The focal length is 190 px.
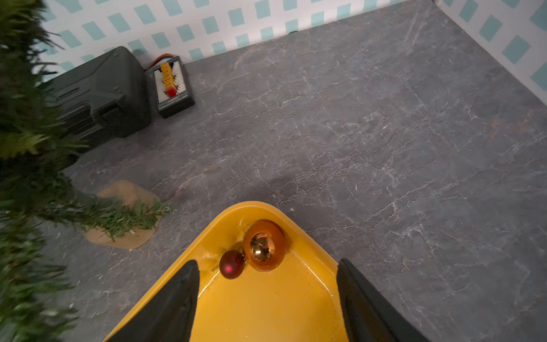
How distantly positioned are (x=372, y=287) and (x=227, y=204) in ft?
0.73

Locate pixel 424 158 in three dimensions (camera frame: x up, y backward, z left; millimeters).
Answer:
(8, -248, -202)

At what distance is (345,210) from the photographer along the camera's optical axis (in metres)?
0.24

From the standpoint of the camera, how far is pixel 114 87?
0.34 meters

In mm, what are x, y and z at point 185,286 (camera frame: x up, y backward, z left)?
(-46, -78, 34)

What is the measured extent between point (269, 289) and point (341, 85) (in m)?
0.31

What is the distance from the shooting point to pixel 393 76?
1.051ft

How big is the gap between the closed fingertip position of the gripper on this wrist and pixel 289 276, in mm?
139

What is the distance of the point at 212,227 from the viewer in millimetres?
192

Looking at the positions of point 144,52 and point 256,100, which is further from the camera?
point 144,52

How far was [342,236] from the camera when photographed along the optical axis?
0.736ft

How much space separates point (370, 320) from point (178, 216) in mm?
268

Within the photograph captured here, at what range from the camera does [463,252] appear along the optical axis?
0.20 m

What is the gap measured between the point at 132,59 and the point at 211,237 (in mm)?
424

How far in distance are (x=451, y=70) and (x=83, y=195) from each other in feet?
1.75

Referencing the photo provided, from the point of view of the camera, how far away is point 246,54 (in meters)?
0.43

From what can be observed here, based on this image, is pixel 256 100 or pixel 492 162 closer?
pixel 492 162

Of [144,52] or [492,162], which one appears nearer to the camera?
[492,162]

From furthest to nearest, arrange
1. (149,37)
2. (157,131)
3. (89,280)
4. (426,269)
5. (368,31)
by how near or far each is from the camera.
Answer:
(149,37)
(368,31)
(157,131)
(89,280)
(426,269)

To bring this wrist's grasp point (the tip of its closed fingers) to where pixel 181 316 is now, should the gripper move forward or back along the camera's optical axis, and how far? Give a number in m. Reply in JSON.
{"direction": "back", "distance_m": 0.022}

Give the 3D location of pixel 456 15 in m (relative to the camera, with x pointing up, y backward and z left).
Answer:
(0.292, -0.397, -0.392)

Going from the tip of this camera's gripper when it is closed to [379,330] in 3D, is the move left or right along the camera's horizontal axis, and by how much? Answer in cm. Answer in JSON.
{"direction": "right", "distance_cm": 3.3}

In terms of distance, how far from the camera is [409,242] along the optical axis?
21.0 cm

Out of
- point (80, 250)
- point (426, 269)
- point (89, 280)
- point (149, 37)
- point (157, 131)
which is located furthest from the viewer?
point (149, 37)

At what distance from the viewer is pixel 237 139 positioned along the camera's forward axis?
0.32 metres

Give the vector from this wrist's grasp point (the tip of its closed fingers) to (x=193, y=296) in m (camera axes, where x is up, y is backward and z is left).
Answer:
(-0.002, 0.012, 0.034)

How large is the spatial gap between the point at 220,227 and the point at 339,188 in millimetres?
154
